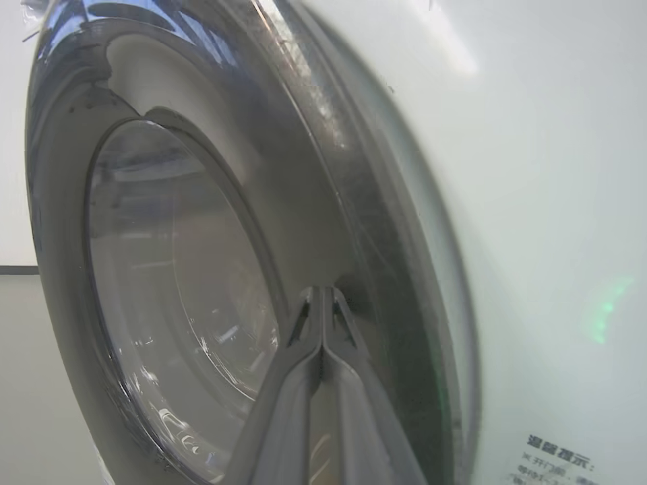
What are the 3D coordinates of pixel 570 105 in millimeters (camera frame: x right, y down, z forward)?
(65, -36, 88)

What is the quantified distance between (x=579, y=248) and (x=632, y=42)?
2.07 inches

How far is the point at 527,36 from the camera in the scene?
0.089 m

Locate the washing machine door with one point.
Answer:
(176, 283)

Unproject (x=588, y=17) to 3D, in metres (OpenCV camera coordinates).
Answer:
(0.067, -0.057, 0.083)

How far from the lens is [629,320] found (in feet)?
0.295

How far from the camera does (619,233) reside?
0.088 metres

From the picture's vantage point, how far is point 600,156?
0.086 metres

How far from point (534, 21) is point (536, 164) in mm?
38

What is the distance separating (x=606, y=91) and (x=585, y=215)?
3.2 centimetres

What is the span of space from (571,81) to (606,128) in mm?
15

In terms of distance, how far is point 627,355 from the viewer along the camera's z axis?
0.091 metres

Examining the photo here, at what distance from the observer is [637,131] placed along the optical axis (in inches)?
3.21

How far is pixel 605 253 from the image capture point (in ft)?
0.296

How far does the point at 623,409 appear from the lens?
93mm
